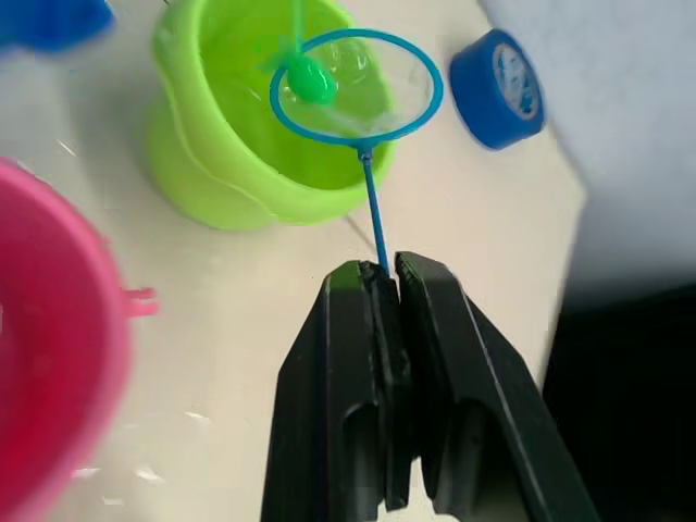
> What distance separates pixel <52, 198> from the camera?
About 5 inches.
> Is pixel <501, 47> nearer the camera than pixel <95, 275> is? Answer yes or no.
No.
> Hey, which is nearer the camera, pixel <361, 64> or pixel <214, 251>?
Pixel <361, 64>.
